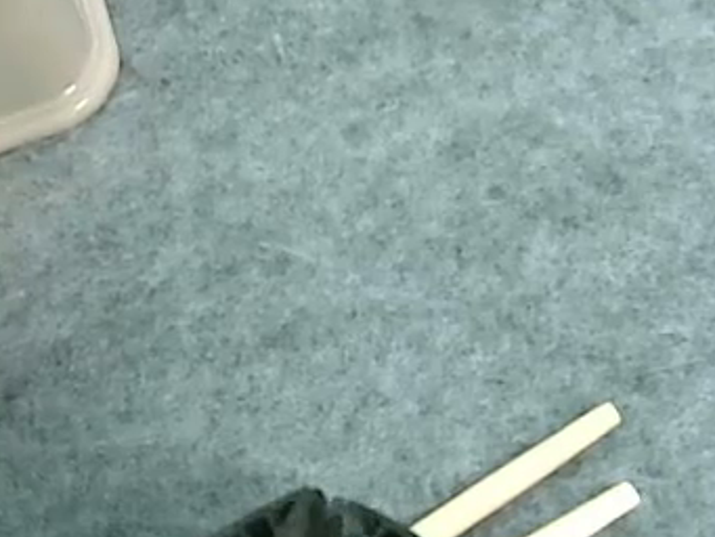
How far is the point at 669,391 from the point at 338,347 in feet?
0.206

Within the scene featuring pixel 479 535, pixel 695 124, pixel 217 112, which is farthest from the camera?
pixel 217 112

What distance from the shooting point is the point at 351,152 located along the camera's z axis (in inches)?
8.13

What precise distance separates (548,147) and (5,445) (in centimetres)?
12.5

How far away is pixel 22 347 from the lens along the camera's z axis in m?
0.195

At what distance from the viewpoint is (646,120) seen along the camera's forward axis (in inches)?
7.85

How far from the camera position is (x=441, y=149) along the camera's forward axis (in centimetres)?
20.3

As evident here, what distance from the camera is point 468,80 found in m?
0.211

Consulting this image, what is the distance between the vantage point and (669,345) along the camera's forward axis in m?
0.174

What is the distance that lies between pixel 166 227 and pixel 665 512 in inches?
4.56

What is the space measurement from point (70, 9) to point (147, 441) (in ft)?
0.325

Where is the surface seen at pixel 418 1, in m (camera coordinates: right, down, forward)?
(0.014, -0.062, 0.225)

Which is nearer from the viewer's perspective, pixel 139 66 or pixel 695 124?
pixel 695 124

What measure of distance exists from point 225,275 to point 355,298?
0.028m

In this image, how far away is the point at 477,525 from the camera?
0.163 m

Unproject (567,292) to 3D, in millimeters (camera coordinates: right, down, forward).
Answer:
(41, 5, 183)

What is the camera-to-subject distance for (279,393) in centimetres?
18.1

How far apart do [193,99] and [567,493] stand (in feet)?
0.400

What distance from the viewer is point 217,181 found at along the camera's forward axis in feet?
0.683

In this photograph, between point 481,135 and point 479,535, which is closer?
point 479,535

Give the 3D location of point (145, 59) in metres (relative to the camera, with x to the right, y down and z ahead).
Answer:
(-0.050, -0.049, 0.229)

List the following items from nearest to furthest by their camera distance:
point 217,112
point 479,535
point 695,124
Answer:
point 479,535, point 695,124, point 217,112

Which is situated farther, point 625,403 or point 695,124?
point 695,124
